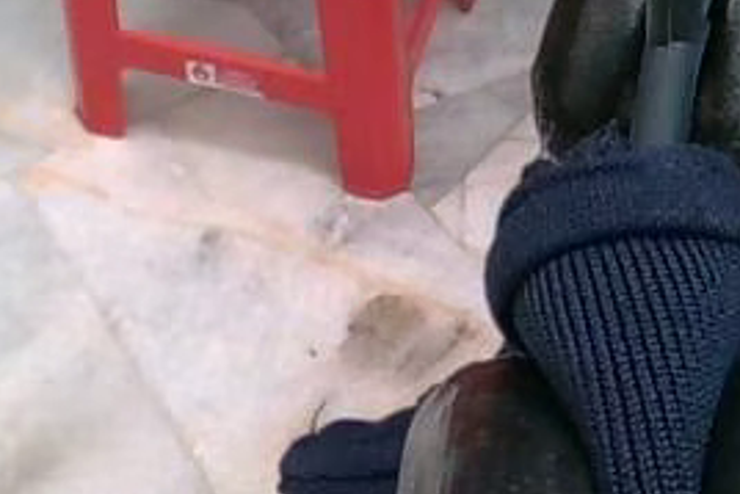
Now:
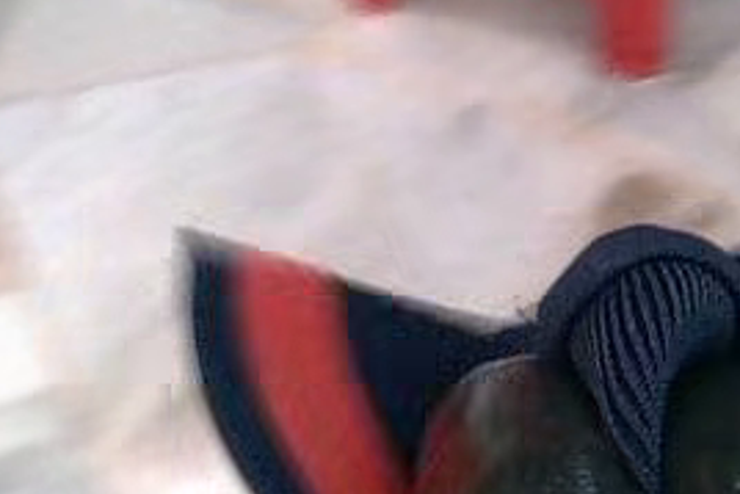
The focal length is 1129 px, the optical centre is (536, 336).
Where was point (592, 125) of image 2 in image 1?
[336, 247]
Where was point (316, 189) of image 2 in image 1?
[43, 326]
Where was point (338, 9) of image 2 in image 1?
[63, 134]
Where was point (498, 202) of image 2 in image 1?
[242, 331]
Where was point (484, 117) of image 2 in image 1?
[224, 242]
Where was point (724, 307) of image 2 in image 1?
on the gripper
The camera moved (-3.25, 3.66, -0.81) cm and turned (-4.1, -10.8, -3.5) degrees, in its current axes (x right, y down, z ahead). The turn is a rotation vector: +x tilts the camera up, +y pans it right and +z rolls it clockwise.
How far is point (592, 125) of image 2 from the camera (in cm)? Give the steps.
Match in image 1: (336, 247)
Lens distortion: small
Without the rotation = (336, 247) rotated by (4.1, 10.8, 3.5) degrees = (558, 161)
Parallax in y = 161 - 125 = 36 px
Pixels from centre = 161 - 336 = -175 px
Depth = (focal length * move down - pixels from centre * move ahead) / parallax = (1129 * 3.66 - (-175) * (-0.81)) / 36 = (4132.14 - 141.75) / 36 = 3990.39 / 36 = 110.8 cm
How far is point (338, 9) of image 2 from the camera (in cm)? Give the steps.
Match in image 1: (63, 134)
Lens distortion: small
Without the rotation = (63, 134) rotated by (4.1, 10.8, 3.5) degrees = (307, 42)
Parallax in y = 42 - 9 = 33 px
Pixels from centre = 42 - 336 = -294 px
Depth = (focal length * move down - pixels from centre * move ahead) / parallax = (1129 * 3.66 - (-294) * (-0.81)) / 33 = (4132.14 - 238.14) / 33 = 3894 / 33 = 118.0 cm
